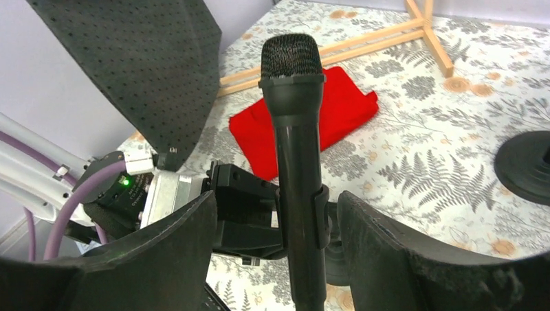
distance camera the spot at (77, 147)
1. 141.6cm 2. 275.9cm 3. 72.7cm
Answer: 3.
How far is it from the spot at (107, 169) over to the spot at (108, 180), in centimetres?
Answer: 1.9cm
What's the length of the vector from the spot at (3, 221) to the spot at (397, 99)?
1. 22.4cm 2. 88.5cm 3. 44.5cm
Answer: 2.
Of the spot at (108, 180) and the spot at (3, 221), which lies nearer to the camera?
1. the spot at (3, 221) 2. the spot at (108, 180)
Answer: 2.
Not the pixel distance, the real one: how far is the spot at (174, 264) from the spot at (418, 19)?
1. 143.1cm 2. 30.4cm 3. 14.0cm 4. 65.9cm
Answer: 4.
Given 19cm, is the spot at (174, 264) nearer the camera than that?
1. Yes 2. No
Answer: 1.
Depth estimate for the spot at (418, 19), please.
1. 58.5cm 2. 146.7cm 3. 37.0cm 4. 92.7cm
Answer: 1.
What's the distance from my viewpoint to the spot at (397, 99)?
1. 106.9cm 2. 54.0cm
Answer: 2.
